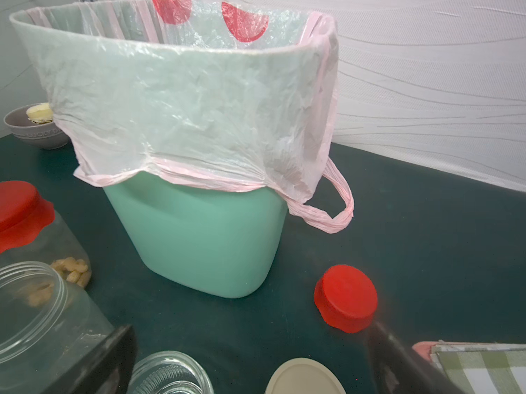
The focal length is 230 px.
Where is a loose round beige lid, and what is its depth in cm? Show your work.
Pixel: (306, 388)
Opposite edges: (266, 388), (343, 388)
Size in pixels = 343 - 266 = 77 px
True size ~ 7.4 cm
Distance = focal length * true size / size in pixels = 230 * 7.4 / 77 = 22.1 cm
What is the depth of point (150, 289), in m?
0.307
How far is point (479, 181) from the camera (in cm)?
51.4
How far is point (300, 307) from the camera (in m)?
0.301
